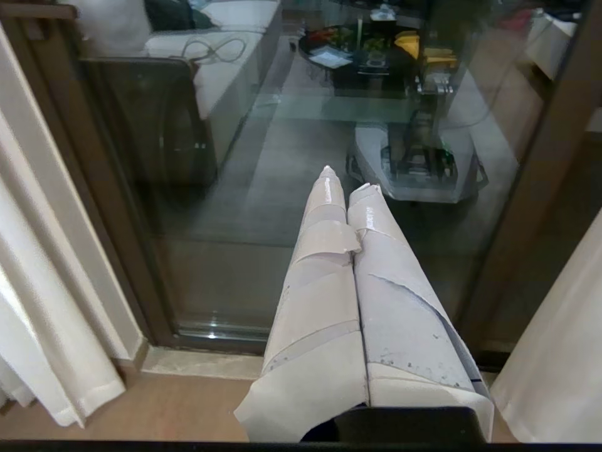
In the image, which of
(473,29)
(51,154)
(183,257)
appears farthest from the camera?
(183,257)

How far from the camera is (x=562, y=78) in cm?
66.3

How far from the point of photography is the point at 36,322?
88.5 cm

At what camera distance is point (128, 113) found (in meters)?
0.81

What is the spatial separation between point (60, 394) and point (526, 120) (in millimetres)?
1255

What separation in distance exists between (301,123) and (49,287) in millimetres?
641

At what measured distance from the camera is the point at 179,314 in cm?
126.1

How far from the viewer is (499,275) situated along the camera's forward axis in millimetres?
996

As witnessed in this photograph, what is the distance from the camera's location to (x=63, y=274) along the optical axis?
0.93 m

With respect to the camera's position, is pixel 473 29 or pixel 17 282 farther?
pixel 17 282

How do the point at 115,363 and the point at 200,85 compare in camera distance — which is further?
the point at 115,363

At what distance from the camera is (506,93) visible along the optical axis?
0.70m

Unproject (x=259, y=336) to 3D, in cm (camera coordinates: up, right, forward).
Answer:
(-35.0, -13.2, 128.2)

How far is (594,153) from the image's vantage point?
74.7 centimetres

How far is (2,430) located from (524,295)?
150.9 cm

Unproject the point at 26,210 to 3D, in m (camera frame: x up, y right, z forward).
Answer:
(0.029, -0.535, 0.799)

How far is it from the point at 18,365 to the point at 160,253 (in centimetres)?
40.4

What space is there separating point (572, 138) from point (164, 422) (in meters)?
1.24

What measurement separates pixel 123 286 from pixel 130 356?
0.810 ft

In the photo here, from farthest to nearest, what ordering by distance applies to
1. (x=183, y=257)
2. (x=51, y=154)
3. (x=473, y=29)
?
(x=183, y=257) → (x=51, y=154) → (x=473, y=29)

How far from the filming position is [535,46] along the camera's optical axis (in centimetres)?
64.4

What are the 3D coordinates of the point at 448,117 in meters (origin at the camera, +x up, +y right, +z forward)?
(0.198, 0.271, 0.747)

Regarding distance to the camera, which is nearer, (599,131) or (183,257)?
(599,131)
